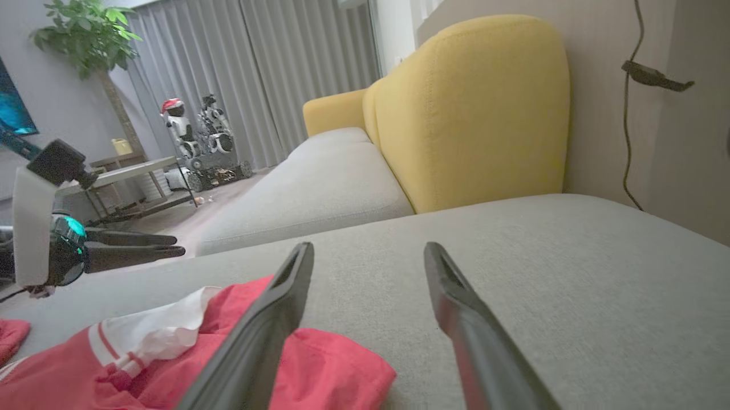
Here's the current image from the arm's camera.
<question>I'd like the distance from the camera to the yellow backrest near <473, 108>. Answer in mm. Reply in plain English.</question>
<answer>The distance between the lens and the yellow backrest near <473, 108> is 530 mm.</answer>
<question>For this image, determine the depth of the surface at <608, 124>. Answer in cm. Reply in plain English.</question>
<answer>The range from the camera to the surface at <608, 124> is 47.8 cm.</answer>
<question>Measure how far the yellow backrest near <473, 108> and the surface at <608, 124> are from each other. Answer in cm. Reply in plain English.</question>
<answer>From the yellow backrest near <473, 108> to the surface at <608, 124> it is 23.0 cm.</answer>
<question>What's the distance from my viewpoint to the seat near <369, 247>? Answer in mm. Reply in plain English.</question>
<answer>The distance from the camera to the seat near <369, 247> is 391 mm.</answer>
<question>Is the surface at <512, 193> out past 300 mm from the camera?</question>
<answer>Yes</answer>
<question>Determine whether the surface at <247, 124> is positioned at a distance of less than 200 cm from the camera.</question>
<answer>No</answer>
